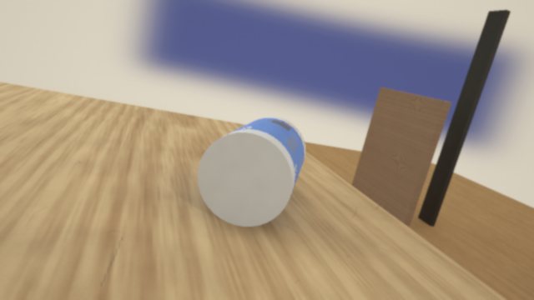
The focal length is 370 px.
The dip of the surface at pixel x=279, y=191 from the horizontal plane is 90°.
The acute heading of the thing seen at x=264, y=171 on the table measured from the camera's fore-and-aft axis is 7°.
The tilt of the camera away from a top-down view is 77°.
